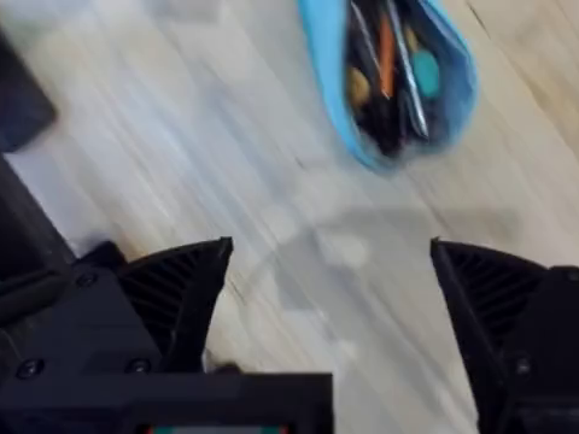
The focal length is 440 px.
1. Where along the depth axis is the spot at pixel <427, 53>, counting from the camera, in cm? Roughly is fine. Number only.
37
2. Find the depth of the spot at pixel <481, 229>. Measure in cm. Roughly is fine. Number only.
40
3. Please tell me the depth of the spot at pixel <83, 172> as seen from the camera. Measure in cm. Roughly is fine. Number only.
46
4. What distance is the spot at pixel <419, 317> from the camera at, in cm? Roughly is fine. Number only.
42
